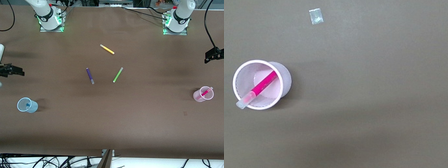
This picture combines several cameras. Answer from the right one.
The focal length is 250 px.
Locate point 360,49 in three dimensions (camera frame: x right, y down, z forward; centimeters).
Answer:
(5.3, -7.3, 54.6)

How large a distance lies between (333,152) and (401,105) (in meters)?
0.19

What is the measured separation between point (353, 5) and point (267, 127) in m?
0.33

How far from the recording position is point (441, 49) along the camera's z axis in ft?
1.78

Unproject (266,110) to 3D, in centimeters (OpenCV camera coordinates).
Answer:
(-15.4, 6.0, 56.6)

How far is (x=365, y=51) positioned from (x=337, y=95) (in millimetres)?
113

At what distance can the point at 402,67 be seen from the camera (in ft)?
1.80

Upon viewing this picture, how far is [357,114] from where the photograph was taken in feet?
1.84

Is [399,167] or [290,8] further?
[399,167]

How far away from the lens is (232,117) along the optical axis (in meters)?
0.57

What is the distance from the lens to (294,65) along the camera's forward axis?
21.77 inches

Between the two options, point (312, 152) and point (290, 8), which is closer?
point (290, 8)

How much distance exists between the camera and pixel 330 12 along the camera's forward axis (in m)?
0.54

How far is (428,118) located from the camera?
560 millimetres

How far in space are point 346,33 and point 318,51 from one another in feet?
0.24

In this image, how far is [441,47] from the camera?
0.54m

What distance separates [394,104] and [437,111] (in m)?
0.10

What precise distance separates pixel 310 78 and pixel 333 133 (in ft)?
0.44

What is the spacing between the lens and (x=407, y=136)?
566mm

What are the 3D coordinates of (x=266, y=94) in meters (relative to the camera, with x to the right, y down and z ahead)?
(-0.151, 0.024, 0.556)
